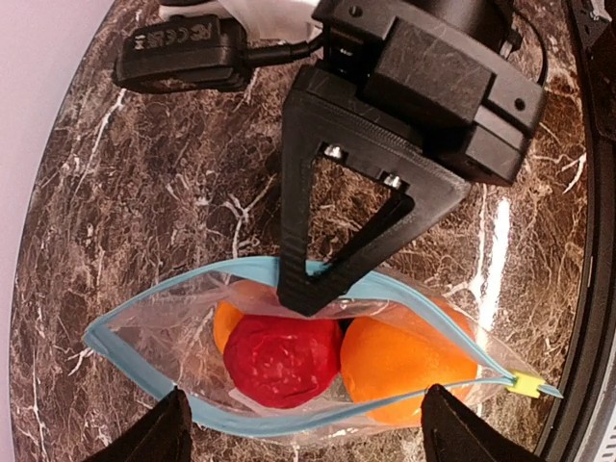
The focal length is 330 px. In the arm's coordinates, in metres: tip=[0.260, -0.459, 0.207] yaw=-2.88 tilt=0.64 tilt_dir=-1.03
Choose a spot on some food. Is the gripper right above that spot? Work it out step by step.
Food: pixel (281, 360)
Spot straight below the gripper: (335, 361)
Error right in the image ≈ -0.026 m
Error up in the image ≈ 0.003 m
Image right, in the arm's axes = (cos(yaw), sin(yaw)) = (cos(-2.88), sin(-2.88)) = (-0.966, -0.259)
Image up, in the arm's axes = (-sin(yaw), cos(yaw)) = (0.259, -0.966)
Move = error right * image right + error up * image up = -0.026 * (-0.966, -0.259) + 0.003 * (0.259, -0.966) = (0.026, 0.004) m
New position = tip + move = (0.260, -0.459) + (0.026, 0.004) = (0.286, -0.455) m
Length of the move = sqrt(0.026^2 + 0.004^2) = 0.026 m
Lined up (within 0.02 m)? 0.026 >= 0.02, so no
